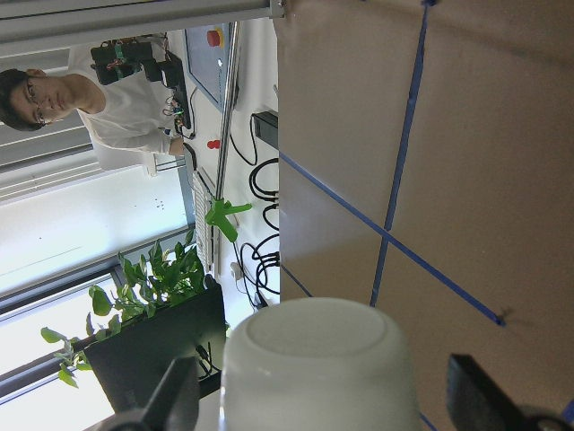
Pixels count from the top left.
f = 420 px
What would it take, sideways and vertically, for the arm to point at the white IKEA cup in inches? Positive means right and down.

(-0.2, -0.9)

